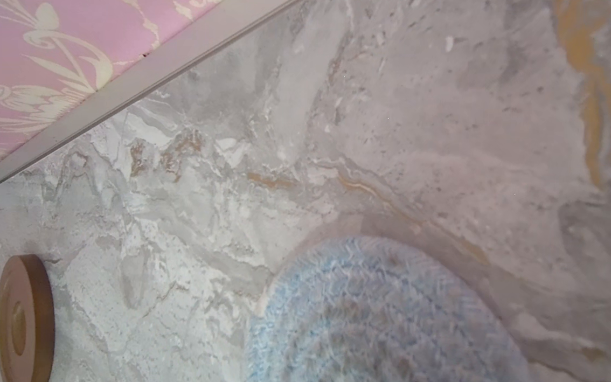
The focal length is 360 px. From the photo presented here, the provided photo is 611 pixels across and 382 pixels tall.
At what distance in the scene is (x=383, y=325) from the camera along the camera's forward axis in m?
0.10

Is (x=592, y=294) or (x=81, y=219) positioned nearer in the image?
(x=592, y=294)

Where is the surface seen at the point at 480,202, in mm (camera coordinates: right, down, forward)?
(46, 3, 90)

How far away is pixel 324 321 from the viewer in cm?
11.5

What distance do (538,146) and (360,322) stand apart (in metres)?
0.07

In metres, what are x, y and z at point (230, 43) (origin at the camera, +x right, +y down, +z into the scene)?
(-0.032, -0.062, 0.170)

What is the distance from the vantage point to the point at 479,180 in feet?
0.30

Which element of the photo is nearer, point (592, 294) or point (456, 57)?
point (592, 294)

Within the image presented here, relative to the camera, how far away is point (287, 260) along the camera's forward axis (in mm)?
136

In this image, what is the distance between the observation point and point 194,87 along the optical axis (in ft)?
0.60

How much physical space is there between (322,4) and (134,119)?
140 millimetres

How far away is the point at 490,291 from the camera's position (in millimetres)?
87

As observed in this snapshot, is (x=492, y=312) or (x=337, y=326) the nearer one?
(x=492, y=312)

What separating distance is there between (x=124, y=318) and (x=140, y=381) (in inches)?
1.38

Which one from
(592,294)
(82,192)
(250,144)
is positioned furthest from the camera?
(82,192)

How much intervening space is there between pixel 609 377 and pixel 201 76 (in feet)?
0.59

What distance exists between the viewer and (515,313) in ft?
0.27

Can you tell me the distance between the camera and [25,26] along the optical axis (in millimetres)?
220

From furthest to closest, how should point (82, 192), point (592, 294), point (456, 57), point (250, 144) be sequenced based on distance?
point (82, 192) → point (250, 144) → point (456, 57) → point (592, 294)

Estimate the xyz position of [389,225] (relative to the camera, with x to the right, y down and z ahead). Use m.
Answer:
(0.026, 0.010, 0.108)

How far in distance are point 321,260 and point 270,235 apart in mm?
31

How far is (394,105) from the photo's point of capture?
109 mm
